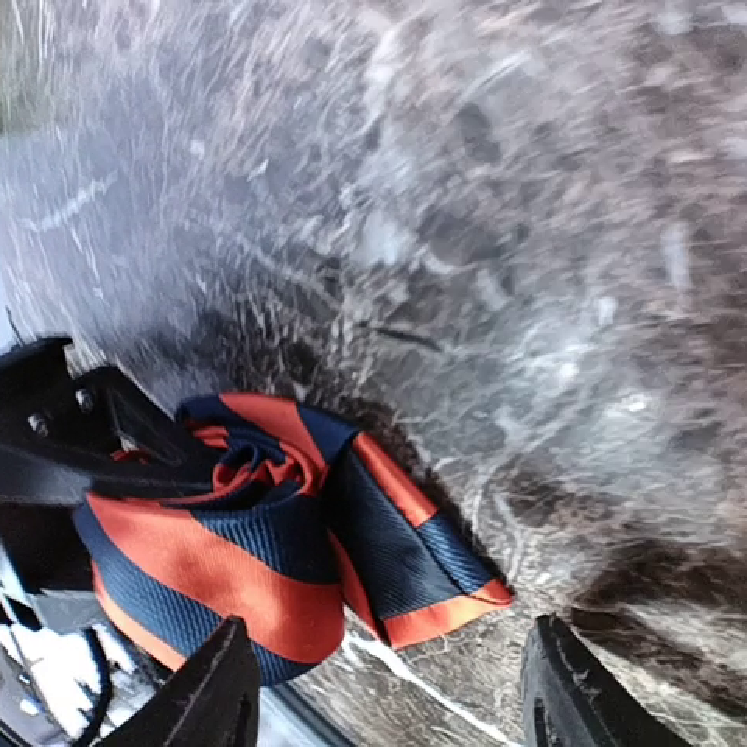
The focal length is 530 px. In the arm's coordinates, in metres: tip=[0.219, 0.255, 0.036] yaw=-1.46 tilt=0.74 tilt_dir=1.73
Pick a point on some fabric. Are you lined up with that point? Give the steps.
Fabric: pixel (312, 525)
Spot straight below the gripper: (453, 587)
Offset right in the picture ≈ -0.033 m
Offset up in the picture ≈ 0.006 m
Picture right, in the arm's axes = (cos(yaw), sin(yaw)) = (cos(-1.46), sin(-1.46)) = (0.111, -0.994)
Picture up, in the arm's axes = (-sin(yaw), cos(yaw)) = (0.994, 0.111)
Move = offset right × picture right + offset up × picture up = -0.033 × (0.111, -0.994) + 0.006 × (0.994, 0.111) = (0.002, 0.033) m
Target = tip + move = (0.219, 0.255) + (0.002, 0.033) = (0.221, 0.288) m
Length of the move = √(0.002² + 0.033²) = 0.033 m
Lined up (within 0.02 m)? 0.033 ≥ 0.02, so no
